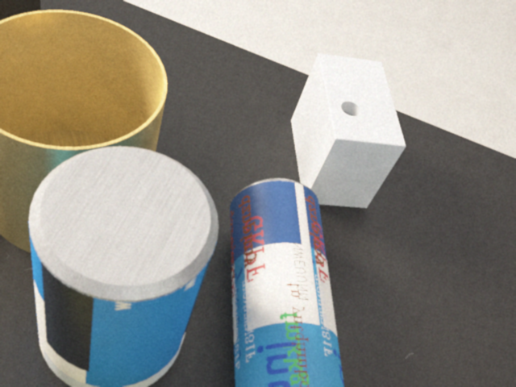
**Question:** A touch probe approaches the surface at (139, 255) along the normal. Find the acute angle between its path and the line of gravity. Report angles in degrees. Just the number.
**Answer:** 0

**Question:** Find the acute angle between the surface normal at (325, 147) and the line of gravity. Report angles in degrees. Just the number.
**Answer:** 90

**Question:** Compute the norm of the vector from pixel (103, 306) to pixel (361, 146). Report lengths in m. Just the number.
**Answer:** 0.20

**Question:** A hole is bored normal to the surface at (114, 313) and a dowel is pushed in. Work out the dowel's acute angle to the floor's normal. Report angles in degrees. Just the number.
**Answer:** 90

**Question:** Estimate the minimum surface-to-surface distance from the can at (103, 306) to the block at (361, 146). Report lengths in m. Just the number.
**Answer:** 0.11

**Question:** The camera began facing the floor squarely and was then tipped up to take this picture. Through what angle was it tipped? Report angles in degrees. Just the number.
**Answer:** 40

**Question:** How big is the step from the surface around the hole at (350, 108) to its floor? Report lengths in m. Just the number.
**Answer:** 0.01

